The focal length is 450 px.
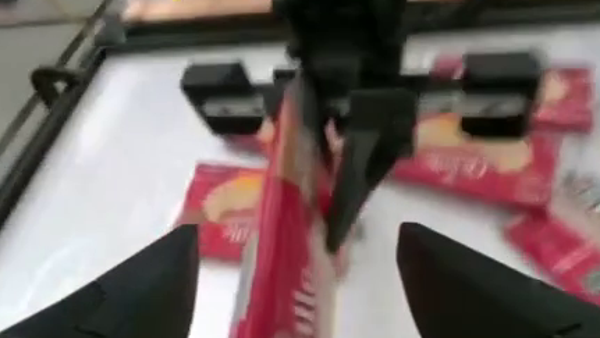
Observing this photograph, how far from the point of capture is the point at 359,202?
225mm

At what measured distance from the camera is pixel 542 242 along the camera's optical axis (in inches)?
14.63

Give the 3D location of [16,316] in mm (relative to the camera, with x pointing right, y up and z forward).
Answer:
(-253, -132, 381)

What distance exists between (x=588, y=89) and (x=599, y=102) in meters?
0.018

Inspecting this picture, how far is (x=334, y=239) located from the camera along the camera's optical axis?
0.210 m

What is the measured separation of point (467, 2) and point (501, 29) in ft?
0.189

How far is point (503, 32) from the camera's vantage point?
583 millimetres

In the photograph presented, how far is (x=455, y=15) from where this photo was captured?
584mm

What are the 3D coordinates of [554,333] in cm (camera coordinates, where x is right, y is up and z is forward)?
(3.3, -2.2, 6.2)

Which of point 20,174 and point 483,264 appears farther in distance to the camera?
point 20,174

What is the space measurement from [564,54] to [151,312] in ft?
1.949

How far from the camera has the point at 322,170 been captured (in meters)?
0.226

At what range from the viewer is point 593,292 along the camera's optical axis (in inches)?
13.31

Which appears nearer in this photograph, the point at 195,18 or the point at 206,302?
the point at 206,302

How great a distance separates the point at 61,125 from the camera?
21.83 inches

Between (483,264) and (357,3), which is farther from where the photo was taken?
(357,3)

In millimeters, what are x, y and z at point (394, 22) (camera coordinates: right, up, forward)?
(49, 76, 238)

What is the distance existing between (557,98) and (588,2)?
211mm

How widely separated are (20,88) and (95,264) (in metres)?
2.283

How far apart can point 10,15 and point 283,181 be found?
3.400 m

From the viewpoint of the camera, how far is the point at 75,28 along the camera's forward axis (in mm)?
2577

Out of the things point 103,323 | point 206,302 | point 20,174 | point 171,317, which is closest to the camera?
point 103,323

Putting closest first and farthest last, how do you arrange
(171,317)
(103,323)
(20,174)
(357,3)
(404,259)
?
(103,323) → (171,317) → (404,259) → (357,3) → (20,174)
